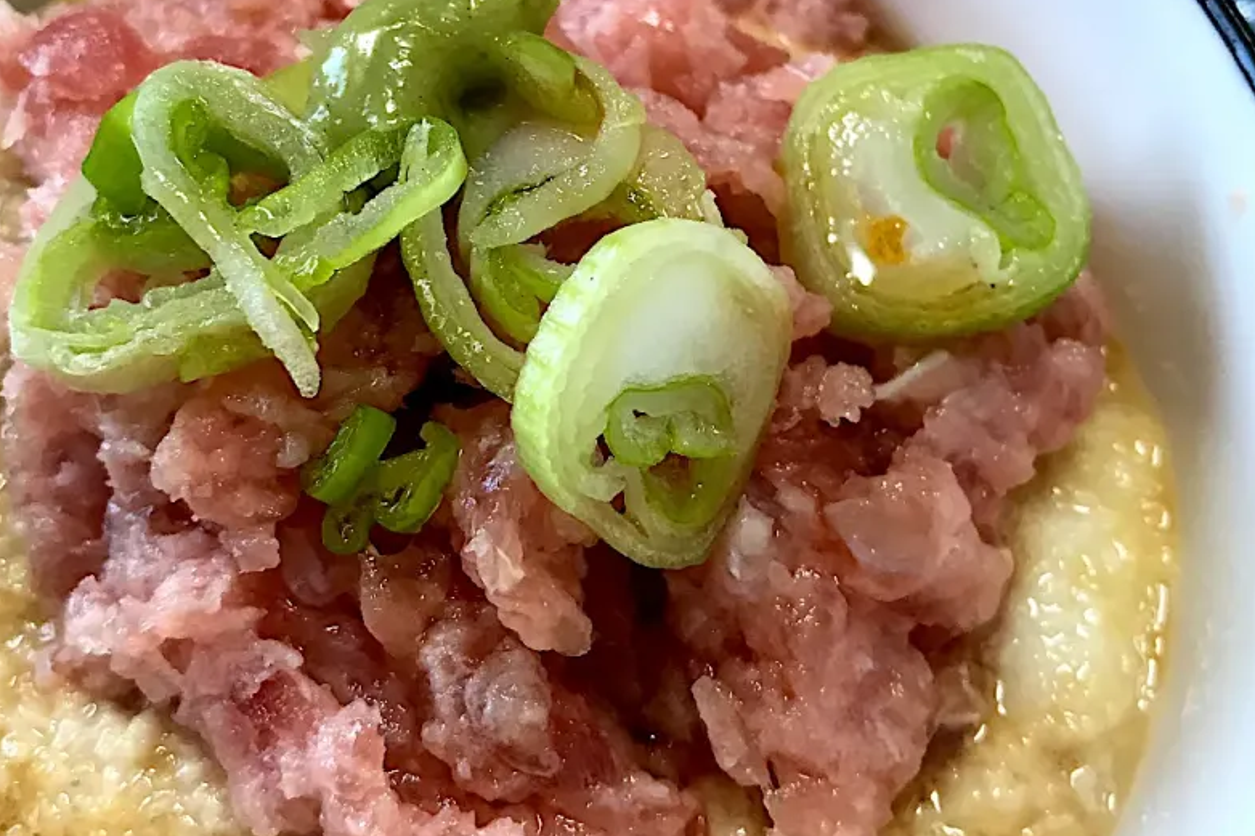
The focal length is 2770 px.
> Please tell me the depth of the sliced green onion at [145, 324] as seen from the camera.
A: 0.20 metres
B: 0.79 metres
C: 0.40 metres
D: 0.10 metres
A
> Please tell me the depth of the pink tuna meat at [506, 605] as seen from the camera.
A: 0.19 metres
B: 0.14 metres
A
